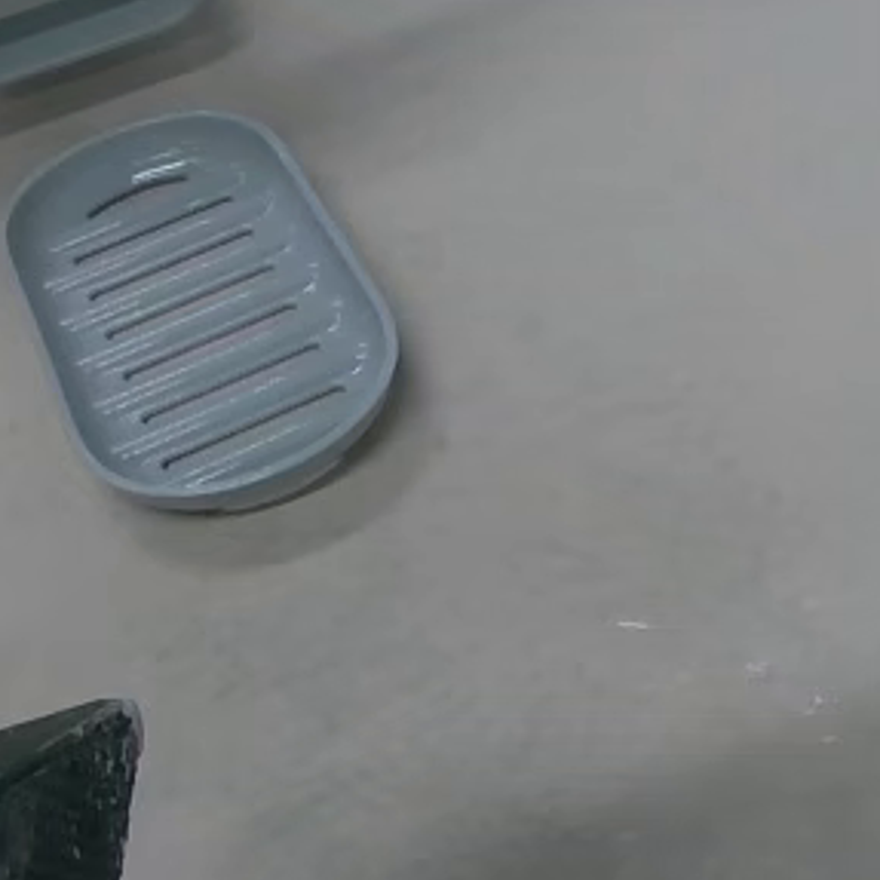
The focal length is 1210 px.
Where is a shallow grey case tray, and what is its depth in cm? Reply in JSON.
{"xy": [216, 323], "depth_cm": 20.3}
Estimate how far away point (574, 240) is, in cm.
20.6
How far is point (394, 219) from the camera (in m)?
0.215
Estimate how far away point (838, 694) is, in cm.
15.3
